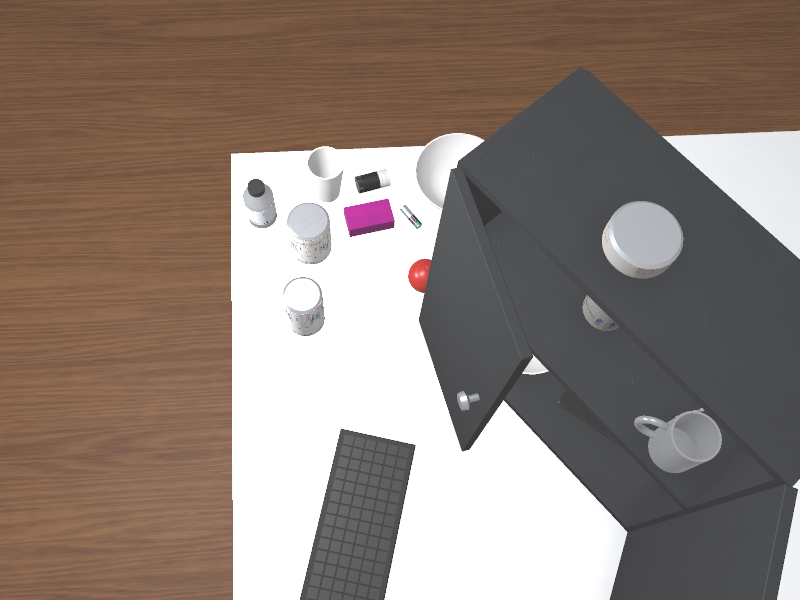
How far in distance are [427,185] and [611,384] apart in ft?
1.89

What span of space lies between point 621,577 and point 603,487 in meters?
0.15

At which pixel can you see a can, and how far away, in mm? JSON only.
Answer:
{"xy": [304, 306], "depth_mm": 1339}

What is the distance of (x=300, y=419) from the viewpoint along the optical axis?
4.576ft

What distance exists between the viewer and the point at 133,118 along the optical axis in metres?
2.58

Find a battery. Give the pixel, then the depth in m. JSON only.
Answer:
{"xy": [372, 181], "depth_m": 1.533}

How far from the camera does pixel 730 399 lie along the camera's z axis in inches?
34.83

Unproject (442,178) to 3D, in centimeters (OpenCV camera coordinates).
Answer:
(8.2, -23.4, 157.4)

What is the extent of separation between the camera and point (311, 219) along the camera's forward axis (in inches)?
55.53

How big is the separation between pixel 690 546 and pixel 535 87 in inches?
76.30

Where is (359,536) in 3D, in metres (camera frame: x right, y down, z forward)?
(-0.065, 0.381, 1.314)

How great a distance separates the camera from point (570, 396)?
1411 millimetres

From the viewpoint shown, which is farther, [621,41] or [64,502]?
[621,41]

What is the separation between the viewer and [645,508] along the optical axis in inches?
53.39

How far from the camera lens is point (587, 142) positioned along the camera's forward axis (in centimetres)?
99.4

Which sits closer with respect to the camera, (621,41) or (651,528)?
(651,528)

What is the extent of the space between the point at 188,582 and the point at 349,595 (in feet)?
3.17

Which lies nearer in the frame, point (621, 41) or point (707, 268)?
point (707, 268)

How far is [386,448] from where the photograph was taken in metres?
1.37
